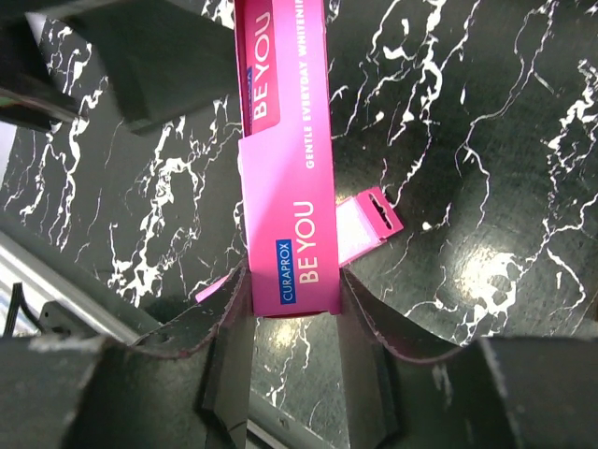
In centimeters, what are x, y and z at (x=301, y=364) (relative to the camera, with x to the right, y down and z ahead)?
(-0.1, 11.5, 30.9)

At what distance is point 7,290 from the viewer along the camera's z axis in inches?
17.72

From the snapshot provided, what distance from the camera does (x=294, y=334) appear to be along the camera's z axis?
0.311 m

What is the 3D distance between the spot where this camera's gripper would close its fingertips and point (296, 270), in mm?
24

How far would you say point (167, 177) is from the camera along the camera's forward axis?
356 mm

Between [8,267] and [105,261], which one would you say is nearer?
[105,261]

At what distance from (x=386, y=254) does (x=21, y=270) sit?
0.438 m

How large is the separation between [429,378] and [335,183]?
0.256m

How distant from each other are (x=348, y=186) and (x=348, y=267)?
6.5cm

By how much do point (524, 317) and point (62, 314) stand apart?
1.477ft

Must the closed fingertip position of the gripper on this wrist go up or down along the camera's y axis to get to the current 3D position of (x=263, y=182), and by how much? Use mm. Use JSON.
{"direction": "up", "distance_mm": 35}

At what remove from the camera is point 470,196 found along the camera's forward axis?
10.16 inches

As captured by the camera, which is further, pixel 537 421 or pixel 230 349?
pixel 230 349

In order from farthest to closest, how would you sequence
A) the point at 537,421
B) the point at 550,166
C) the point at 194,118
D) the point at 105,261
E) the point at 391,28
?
the point at 105,261 > the point at 194,118 > the point at 391,28 > the point at 550,166 > the point at 537,421

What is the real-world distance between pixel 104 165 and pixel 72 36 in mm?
151

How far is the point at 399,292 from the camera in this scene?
0.278 m

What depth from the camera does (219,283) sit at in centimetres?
30.9

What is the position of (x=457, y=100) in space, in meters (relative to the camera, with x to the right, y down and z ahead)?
(0.111, -0.091, 0.260)

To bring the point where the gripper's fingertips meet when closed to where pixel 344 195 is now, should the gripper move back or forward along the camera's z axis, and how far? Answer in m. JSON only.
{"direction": "forward", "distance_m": 0.143}

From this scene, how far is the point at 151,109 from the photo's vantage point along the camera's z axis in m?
0.166

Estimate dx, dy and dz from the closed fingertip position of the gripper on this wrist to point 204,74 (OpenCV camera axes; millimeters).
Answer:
(-43, -90, 17)

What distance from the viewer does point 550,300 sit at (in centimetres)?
24.1

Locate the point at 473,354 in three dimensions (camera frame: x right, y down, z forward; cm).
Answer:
(1.7, 1.2, 3.6)

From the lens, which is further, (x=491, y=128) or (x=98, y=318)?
(x=98, y=318)

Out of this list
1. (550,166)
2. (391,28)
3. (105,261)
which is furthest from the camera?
(105,261)

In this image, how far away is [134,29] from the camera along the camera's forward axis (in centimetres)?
16.2

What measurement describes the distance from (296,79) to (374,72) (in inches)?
7.20
